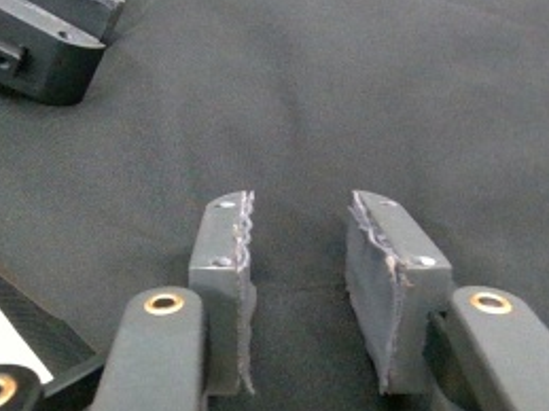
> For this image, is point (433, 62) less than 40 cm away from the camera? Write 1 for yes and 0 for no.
1
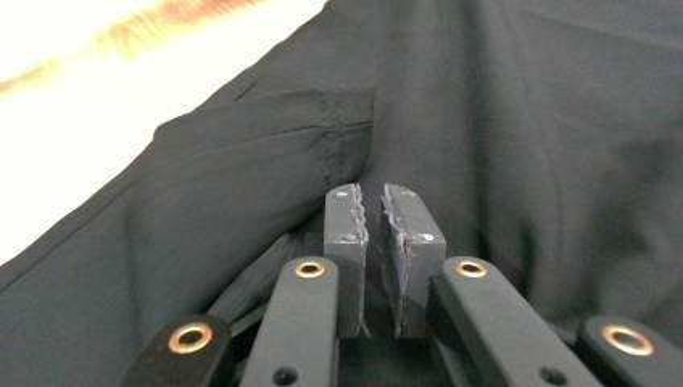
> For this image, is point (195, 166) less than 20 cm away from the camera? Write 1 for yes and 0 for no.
1
